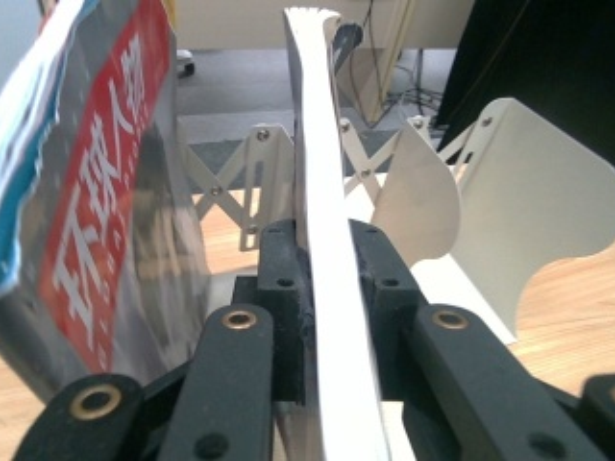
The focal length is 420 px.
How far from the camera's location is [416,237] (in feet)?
1.179

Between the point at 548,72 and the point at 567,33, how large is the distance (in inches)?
4.89

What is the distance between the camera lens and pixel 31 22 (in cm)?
114.4

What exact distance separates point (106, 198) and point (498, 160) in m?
0.361

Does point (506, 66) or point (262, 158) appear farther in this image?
point (506, 66)

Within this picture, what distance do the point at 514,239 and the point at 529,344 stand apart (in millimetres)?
103

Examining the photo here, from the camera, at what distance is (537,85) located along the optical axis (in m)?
1.480

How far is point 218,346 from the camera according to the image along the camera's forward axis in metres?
0.063

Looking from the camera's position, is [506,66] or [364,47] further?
[364,47]

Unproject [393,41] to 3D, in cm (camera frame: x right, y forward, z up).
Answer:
(32.4, 161.4, 72.4)

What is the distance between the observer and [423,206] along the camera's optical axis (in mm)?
341

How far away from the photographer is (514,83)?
1.455 metres

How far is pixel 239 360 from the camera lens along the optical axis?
0.061 metres

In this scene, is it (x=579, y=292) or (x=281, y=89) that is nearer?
(x=579, y=292)

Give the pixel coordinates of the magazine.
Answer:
[327, 239]

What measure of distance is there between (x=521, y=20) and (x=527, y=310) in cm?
119.5

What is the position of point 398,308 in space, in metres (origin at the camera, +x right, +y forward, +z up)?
(0.017, 0.078, -0.014)

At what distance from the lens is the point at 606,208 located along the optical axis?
309 millimetres
